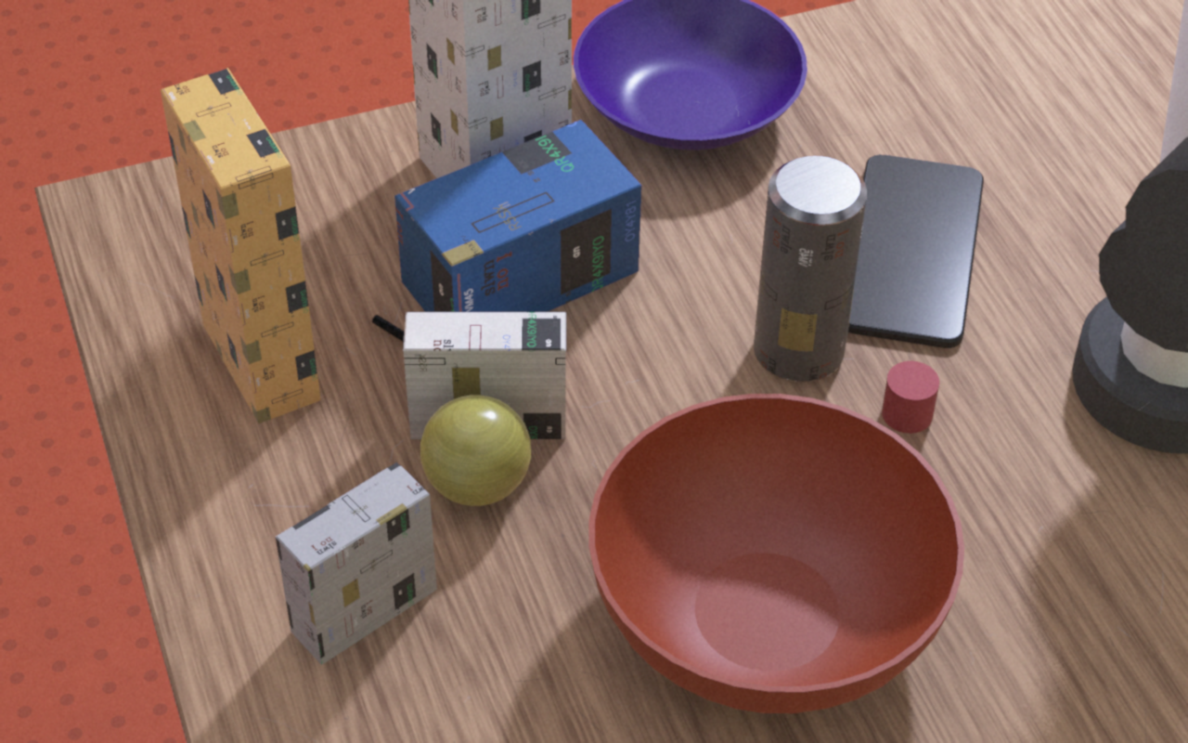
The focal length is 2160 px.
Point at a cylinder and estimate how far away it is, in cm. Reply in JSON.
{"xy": [910, 397], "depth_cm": 120.0}
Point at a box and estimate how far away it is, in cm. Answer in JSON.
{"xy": [357, 562], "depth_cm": 107.7}
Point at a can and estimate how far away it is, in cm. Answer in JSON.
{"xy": [808, 267], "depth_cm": 117.1}
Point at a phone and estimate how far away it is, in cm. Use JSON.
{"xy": [916, 251], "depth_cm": 130.7}
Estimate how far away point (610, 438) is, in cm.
121.6
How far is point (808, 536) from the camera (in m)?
1.161
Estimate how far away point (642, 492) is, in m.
1.140
